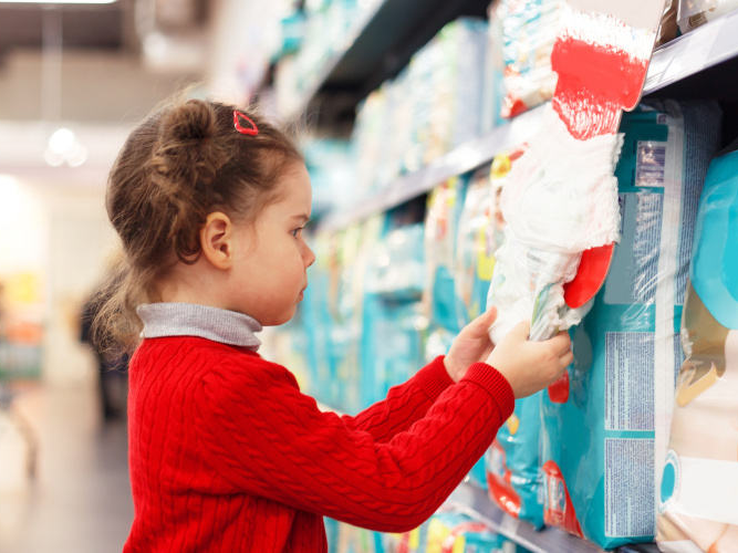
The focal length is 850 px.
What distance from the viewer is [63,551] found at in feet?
9.58

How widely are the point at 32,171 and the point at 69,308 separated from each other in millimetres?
2160

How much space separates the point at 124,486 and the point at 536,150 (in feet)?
11.9

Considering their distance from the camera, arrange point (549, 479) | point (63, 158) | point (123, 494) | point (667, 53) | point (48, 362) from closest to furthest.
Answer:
point (667, 53) → point (549, 479) → point (123, 494) → point (63, 158) → point (48, 362)

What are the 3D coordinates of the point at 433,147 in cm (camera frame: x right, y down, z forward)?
(11, -23, 154)

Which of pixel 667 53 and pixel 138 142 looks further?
pixel 138 142

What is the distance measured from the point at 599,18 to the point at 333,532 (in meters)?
1.61

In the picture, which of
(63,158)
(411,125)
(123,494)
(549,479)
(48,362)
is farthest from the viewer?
(48,362)

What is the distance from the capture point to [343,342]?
7.29 ft

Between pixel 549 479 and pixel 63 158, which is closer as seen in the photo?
pixel 549 479

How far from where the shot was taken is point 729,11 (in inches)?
29.1

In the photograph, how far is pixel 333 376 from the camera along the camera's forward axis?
2287mm

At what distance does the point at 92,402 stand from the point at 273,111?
653cm

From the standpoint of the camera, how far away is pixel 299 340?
281cm

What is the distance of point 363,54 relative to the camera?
2.25m

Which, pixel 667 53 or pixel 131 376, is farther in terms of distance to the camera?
pixel 131 376

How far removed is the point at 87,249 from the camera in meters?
11.2

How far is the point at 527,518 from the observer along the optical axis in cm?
109

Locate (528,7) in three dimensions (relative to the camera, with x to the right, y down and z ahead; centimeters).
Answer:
(20, -35, 112)

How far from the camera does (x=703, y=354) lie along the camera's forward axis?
0.83 metres

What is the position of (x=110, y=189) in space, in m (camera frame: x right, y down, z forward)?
(-0.34, -0.11, 1.08)

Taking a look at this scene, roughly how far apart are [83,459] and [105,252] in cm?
402

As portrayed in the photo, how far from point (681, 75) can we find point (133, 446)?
2.31ft
